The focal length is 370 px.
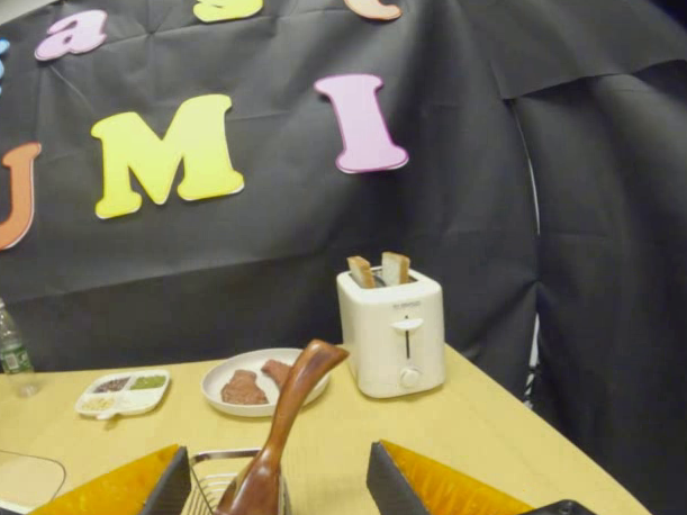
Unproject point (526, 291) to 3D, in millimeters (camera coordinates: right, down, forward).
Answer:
(523, 86, 920)

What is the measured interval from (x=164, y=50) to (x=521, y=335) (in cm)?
134.7

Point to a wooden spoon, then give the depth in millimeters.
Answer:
[282, 426], 213 millimeters

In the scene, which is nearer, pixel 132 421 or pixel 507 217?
pixel 132 421

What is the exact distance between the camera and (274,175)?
803 millimetres

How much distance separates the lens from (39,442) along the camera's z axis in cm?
31.7

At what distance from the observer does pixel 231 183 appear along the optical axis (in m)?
0.789

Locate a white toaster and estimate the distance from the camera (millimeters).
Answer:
[395,331], 450 millimeters

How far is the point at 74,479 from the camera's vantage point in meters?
0.254

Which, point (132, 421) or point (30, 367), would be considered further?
point (30, 367)

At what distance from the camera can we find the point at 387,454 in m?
0.125

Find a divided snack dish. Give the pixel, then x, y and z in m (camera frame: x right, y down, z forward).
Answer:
(123, 392), at (-0.363, 0.250, 0.478)

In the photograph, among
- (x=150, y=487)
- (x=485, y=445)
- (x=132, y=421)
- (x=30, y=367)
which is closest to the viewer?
(x=150, y=487)

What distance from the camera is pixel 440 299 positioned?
0.464 metres

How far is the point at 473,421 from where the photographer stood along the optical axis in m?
0.384

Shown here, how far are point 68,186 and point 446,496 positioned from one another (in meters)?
0.963

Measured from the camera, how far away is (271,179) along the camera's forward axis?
2.628 feet

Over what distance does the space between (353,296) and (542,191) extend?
717mm

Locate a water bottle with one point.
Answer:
(10, 336)

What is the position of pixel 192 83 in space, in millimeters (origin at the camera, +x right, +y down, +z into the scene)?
(-356, -536, 783)

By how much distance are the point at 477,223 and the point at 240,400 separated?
73.3 centimetres

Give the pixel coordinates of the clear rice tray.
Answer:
(14, 476)
